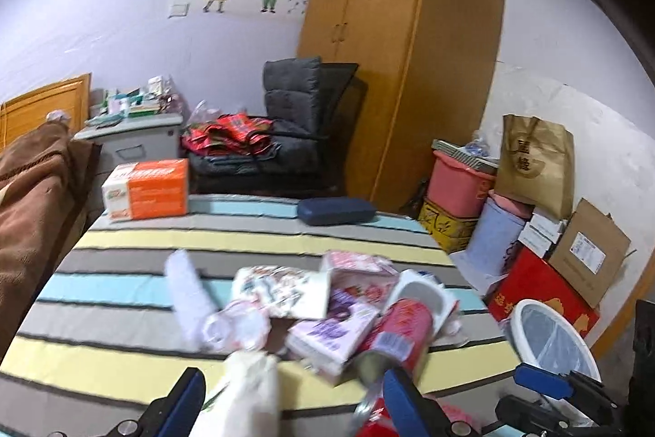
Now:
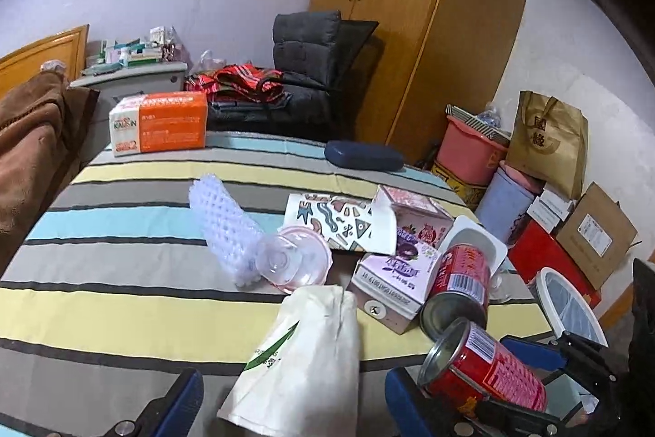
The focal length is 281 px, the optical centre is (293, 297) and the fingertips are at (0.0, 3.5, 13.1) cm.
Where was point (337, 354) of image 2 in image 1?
[254, 407]
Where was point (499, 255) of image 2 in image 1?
[448, 303]
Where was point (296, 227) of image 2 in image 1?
[240, 299]
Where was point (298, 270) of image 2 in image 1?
[239, 338]
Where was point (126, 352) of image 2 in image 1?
[113, 395]
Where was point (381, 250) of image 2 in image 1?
[311, 316]
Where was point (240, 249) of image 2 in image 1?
[197, 319]
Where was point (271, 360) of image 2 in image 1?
[211, 407]
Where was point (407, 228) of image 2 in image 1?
[351, 289]
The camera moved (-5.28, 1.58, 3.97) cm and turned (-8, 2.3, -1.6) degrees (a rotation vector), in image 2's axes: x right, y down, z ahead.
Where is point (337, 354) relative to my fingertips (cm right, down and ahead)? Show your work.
Match in image 1: (254, 407)
Lens distortion: small
Corrected for the turn = (254, 407) rotated by (8, -2.3, 1.6) degrees = (242, 363)
Shift in x = 242 - 337 = -95 px
Pixels from centre = 242 - 293 = -51 px
Depth = (focal length · move right - pixels from centre · move ahead) / shift = (281 · (-5.28) - (-51) · 3.97) / (-95) = (-1483.68 - (-202.47)) / (-95) = -1281.21 / (-95) = 13.5 cm
Right of the camera = (x - centre x) · depth / focal length = (337 - 293) · 13.5 / 281 = 2.1 cm
Down from the camera = (y - centre y) · depth / focal length = (354 - 297) · 13.5 / 281 = 2.7 cm
Offset = (right, down, depth) - fingertips = (2.1, 2.7, 13.5) - (0.0, 3.5, 13.1) = (2.1, -0.8, 0.4) cm
Would closing now pinch that exact spot? maybe
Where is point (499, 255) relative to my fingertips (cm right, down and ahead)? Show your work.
Match in image 1: (448, 303)
Lens distortion: too large to triangulate
Depth by eye ≈ 20.8 cm
Right of the camera ≈ 19.2 cm
Down from the camera ≈ -3.9 cm
Offset = (right, down, depth) - fingertips = (19.2, -3.9, 20.8) - (0.0, 3.5, 13.1) = (19.2, -7.4, 7.7) cm
Would closing now pinch that exact spot? no
